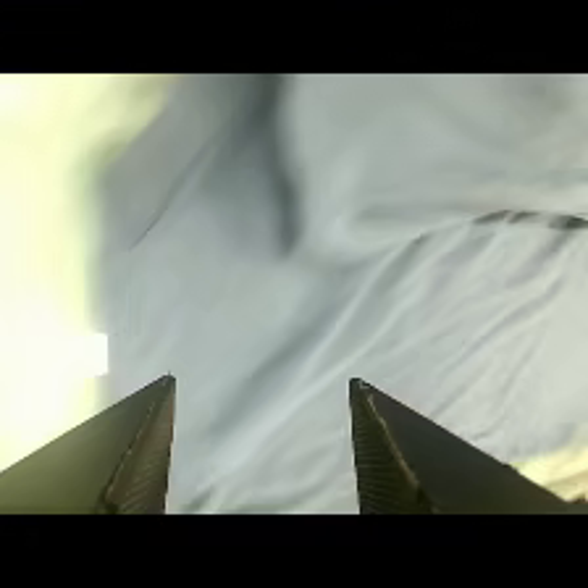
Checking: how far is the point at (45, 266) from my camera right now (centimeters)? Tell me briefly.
The z-distance from the camera to the point at (45, 266) is 19.9 centimeters.
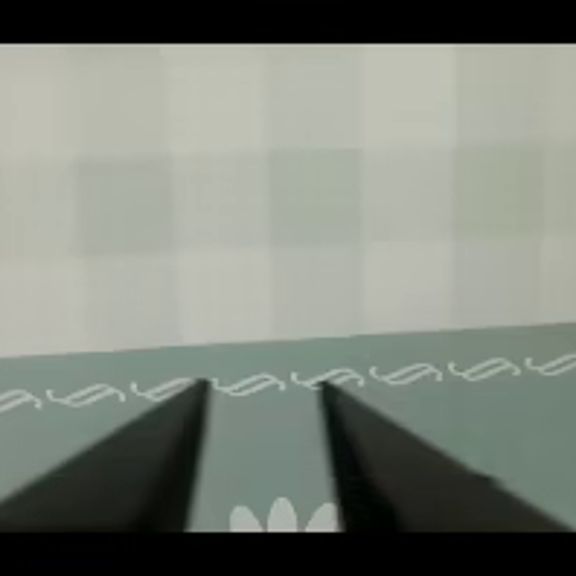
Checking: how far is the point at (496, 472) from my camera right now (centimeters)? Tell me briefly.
The z-distance from the camera to the point at (496, 472) is 32.0 centimeters.
